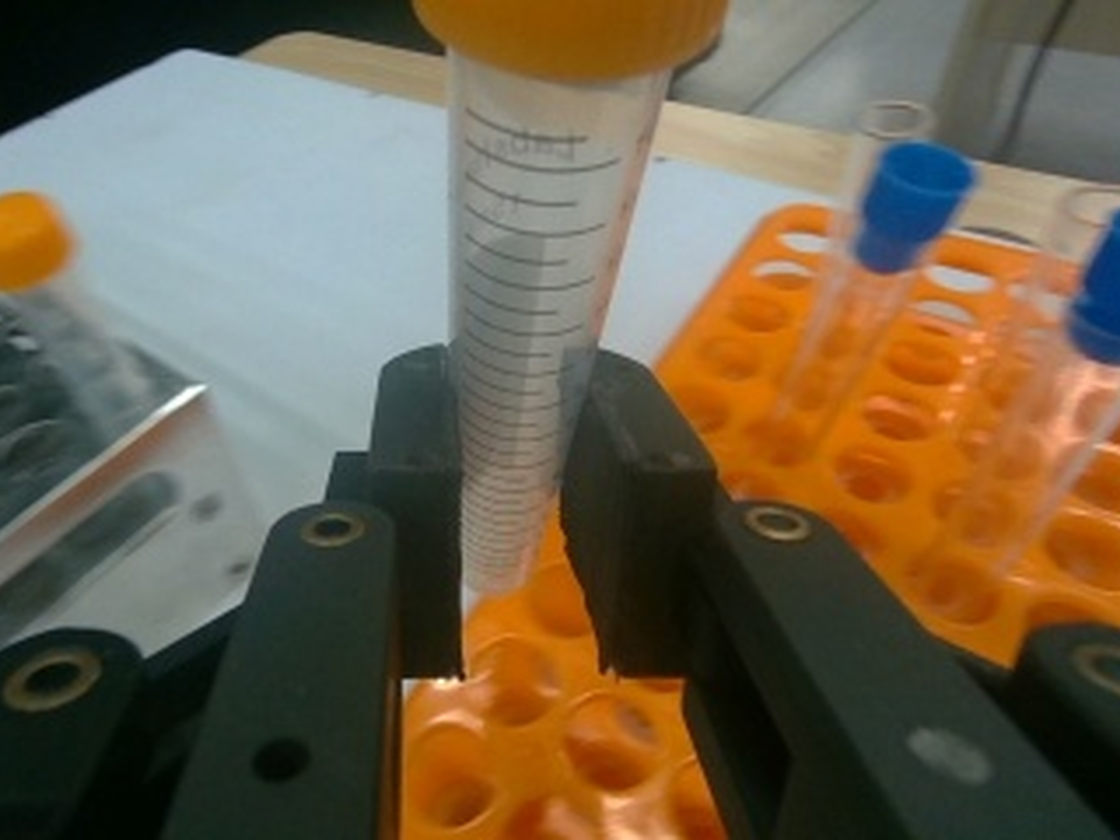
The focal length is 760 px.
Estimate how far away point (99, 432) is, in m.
0.187
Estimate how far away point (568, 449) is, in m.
0.096
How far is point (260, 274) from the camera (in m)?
0.357
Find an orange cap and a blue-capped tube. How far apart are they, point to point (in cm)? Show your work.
Orange cap: pixel (15, 243), depth ≈ 15.0 cm
Blue-capped tube: pixel (922, 183), depth ≈ 13.2 cm
Offset in the image plane ≈ 16.9 cm
Depth offset = 15.0 - 13.2 = 1.8 cm
Total distance = √(offset in the image plane² + depth offset²) = √(16.9² + 1.8²) = 17.0 cm
